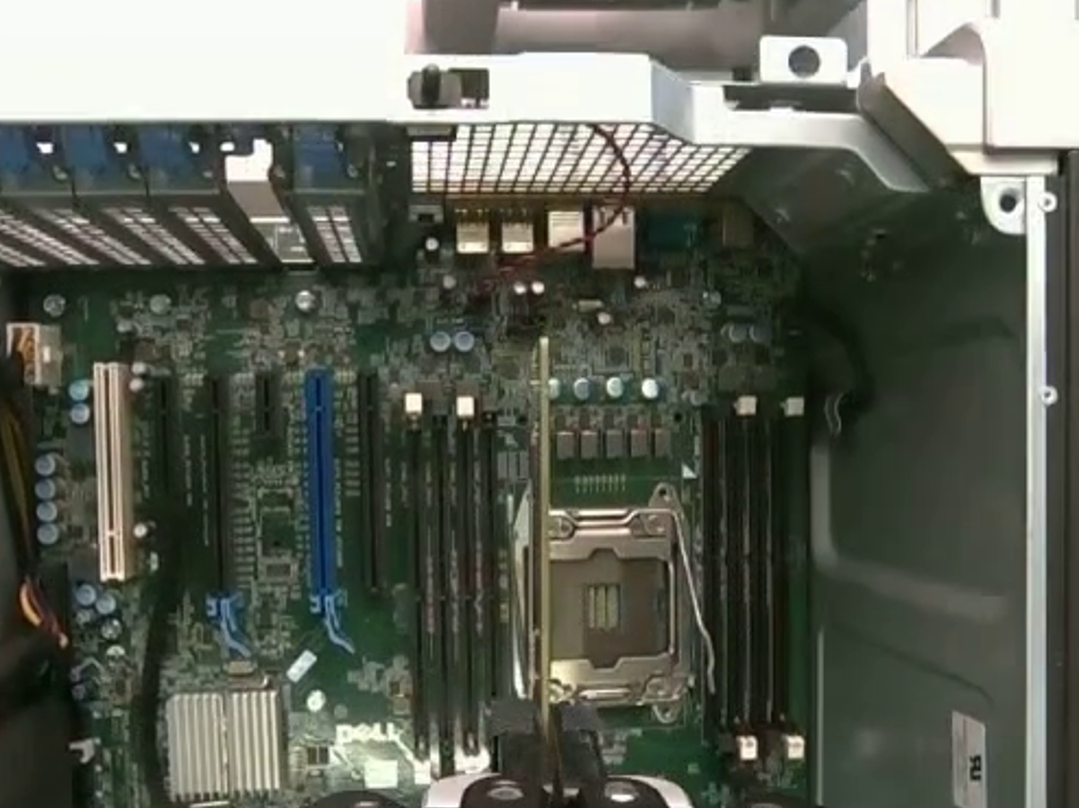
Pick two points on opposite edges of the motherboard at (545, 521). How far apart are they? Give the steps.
Actual size ≈ 30.8 cm
Endpoints: (70, 584), (804, 487)
Apparent size = √((804 - 70)² + (584 - 487)²) = 740 px
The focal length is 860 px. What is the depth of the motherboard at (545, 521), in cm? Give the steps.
Depth = focal length × actual size / apparent size = 860 × 30.8 / 740 = 35.8 cm
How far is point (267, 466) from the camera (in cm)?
35.4
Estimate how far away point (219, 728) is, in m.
0.351
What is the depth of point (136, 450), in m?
0.350
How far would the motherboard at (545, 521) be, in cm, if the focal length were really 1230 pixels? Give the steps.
Depth = focal length × actual size / apparent size = 1230 × 30.8 / 740 = 51.2 cm
